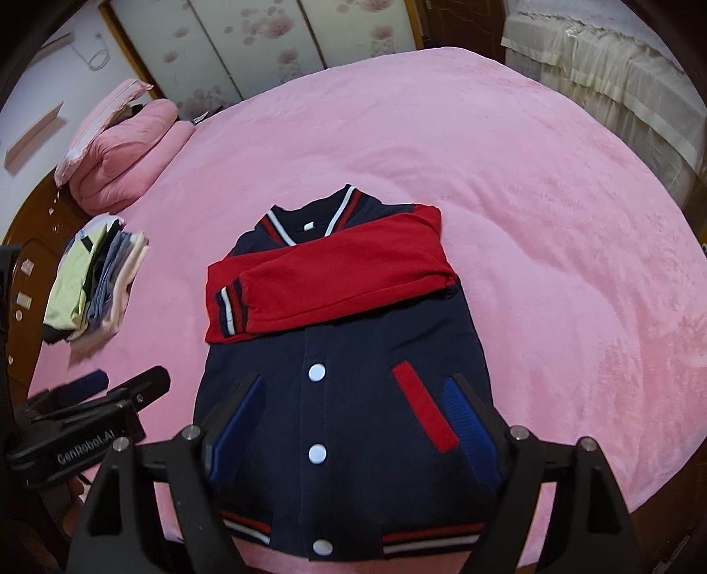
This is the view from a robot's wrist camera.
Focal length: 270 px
Operator: Of pixel (246,427) and pixel (519,370), which has the smaller depth? Format: JSON
Robot: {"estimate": "pixel (246,427)"}
Operator: From this vantage point, how far off is pixel (145,261) in centimetres? Format: JSON
Robot: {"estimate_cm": 49.3}
Operator: If you measured straight from pixel (432,413) to pixel (145,261) with a ruler, what would you get in centimetres? Format: JSON
Robot: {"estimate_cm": 65.3}
Operator: So how far is pixel (506,192) from pixel (271,341) in centimetres? Format: JSON
Robot: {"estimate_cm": 35.1}
Operator: What's the range from the camera to pixel (271,341) in centimetres? Format: JSON
Robot: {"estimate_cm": 27.6}
Operator: From the viewpoint of this shot, is pixel (366,495) under 9 centimetres away? Format: JSON
Robot: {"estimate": false}
